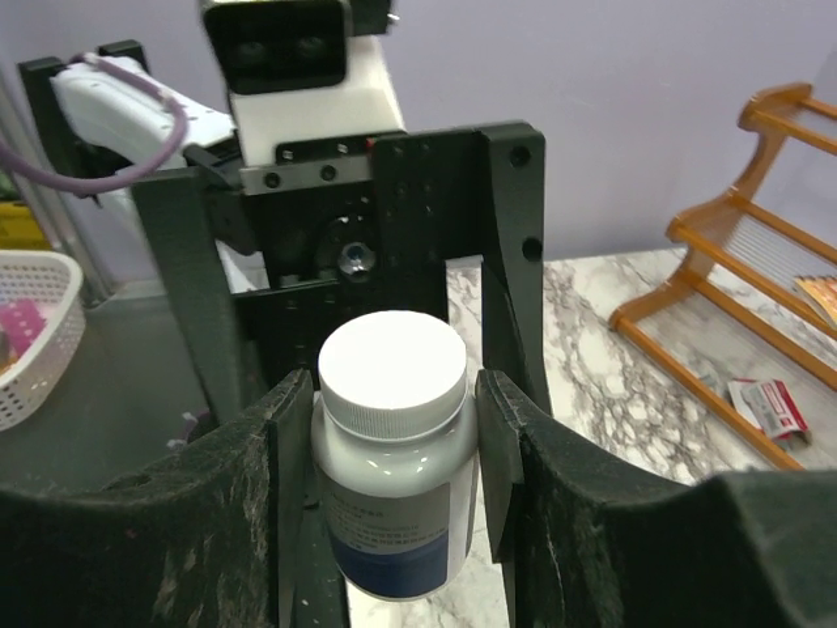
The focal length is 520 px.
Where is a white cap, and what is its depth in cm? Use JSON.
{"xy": [394, 366], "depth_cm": 13.0}
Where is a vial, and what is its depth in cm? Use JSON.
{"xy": [394, 428], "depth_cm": 12.2}
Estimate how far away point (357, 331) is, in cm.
14.2
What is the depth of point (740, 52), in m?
0.682
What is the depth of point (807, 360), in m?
0.652
